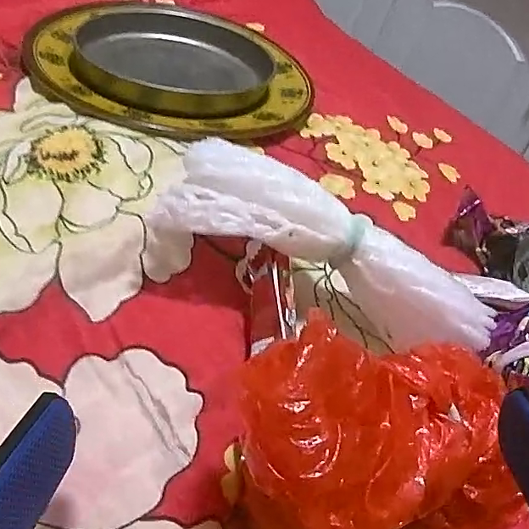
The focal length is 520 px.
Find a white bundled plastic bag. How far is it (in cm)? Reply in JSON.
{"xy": [245, 194], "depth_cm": 19.2}
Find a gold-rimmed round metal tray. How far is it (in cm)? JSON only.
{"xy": [160, 69], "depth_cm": 32.6}
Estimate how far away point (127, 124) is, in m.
0.255
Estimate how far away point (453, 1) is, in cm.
85.2
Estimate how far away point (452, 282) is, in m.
0.197
